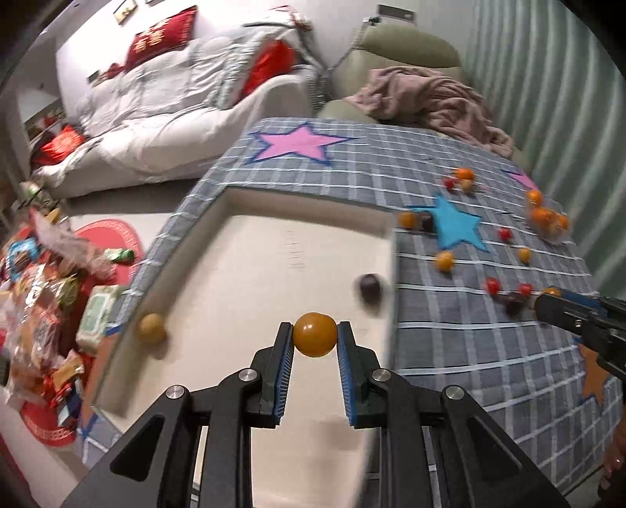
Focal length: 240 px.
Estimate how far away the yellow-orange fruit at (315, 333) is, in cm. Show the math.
Actual span ≈ 2.2 cm
Endpoints: (315, 312), (315, 357)
Span in the image = 357 − 312 = 45 px
Depth = focal length × actual span ÷ span in the image = 240 × 2.2 ÷ 45 = 11.7 cm
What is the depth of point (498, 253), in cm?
26.0
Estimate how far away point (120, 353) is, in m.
0.145
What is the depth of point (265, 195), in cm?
27.6
